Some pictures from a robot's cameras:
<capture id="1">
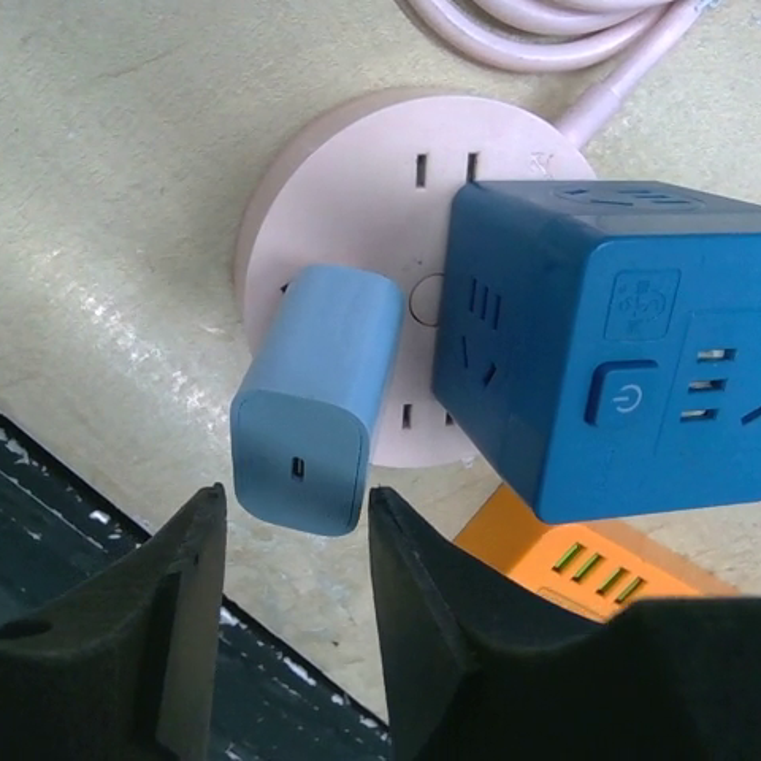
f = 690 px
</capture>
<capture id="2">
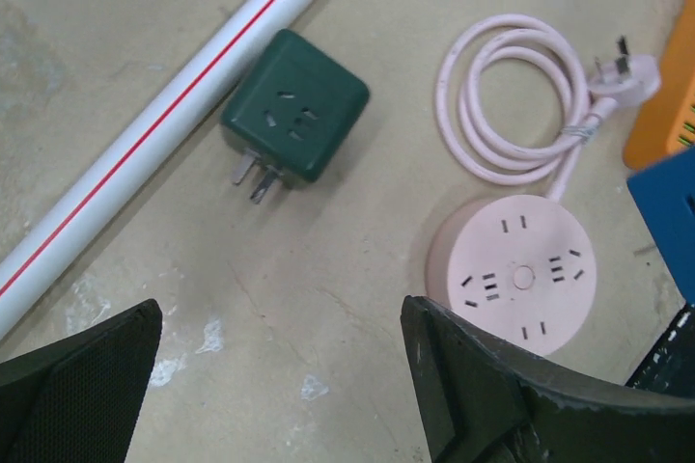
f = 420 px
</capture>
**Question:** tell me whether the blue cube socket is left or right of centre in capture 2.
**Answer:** right

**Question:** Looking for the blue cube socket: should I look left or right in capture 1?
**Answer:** right

